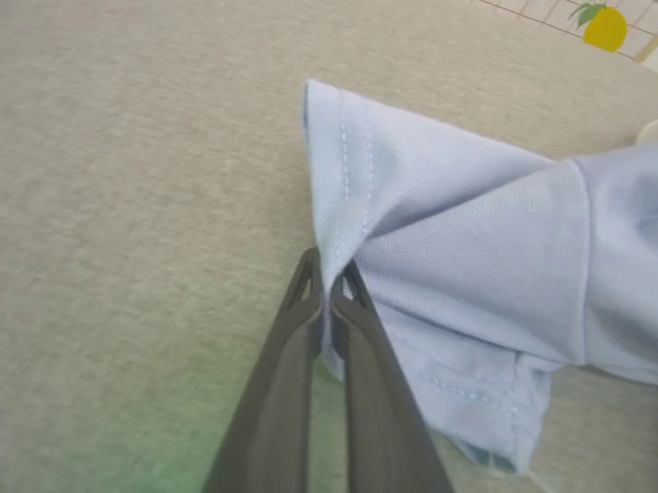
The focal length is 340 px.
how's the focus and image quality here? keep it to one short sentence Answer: the picture is a bit soft and grainy, with the gripper fingers looking blurry up close.
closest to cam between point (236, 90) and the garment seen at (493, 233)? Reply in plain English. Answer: The garment seen at (493, 233) sits closer.
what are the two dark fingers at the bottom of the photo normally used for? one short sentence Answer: they're used for gripping and picking things up.
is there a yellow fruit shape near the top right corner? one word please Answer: yes
